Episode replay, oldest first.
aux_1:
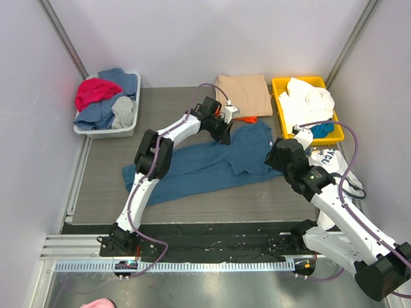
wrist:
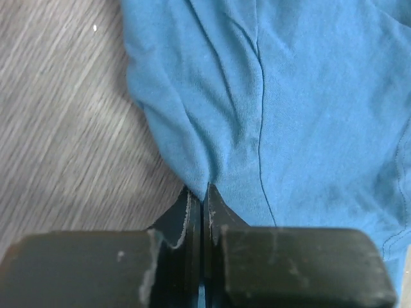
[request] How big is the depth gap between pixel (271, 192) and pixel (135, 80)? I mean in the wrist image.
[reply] Approx. 0.037 m.
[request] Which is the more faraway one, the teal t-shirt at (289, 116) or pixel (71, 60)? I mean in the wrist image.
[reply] The teal t-shirt at (289, 116).
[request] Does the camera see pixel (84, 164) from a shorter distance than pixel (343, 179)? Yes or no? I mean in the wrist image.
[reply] Yes.
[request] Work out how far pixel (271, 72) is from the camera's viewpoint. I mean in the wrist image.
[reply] Approx. 0.151 m.
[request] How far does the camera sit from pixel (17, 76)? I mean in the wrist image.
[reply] Approx. 0.114 m.
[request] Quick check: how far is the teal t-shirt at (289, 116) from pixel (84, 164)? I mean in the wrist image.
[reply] Approx. 0.123 m.
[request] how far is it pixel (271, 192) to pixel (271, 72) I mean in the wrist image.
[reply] Approx. 0.075 m.
